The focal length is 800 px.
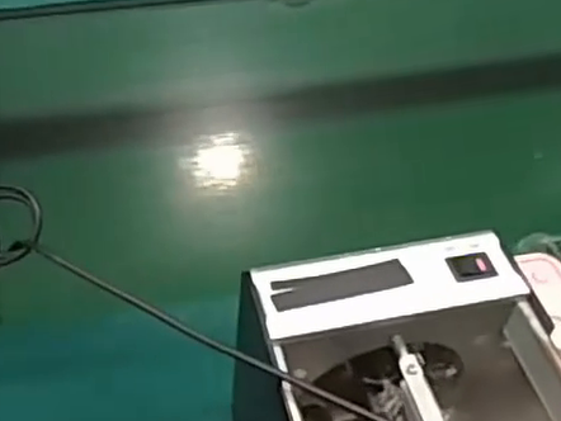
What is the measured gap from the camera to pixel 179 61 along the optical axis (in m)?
0.827

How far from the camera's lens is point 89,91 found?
0.782 m

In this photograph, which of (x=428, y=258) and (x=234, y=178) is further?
(x=234, y=178)

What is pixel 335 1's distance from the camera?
86.2cm

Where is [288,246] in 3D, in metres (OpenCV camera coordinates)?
(0.009, 0.042, 0.953)

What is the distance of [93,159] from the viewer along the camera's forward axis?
2.300 feet

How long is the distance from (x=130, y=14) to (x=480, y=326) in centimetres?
52.6

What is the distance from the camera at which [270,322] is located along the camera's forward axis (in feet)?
1.166

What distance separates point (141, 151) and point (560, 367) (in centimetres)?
46.8

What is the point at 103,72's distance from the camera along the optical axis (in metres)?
0.783

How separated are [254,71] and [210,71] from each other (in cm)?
5.0

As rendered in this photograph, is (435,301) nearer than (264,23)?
Yes

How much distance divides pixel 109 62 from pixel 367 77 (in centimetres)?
30.3

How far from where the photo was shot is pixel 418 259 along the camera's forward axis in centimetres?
38.2

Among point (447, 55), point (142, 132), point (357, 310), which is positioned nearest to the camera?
point (357, 310)

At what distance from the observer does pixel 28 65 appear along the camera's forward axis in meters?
0.735

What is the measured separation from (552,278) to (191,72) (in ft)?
1.486

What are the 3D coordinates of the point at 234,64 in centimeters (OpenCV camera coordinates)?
(-4.9, -15.7, 85.2)

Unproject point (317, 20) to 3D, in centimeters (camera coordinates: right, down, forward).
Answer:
(4.1, -20.7, 86.7)

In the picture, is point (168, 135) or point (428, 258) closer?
point (428, 258)

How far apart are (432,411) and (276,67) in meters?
0.582

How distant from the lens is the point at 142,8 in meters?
0.792

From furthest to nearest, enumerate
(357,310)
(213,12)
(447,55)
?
1. (447,55)
2. (213,12)
3. (357,310)
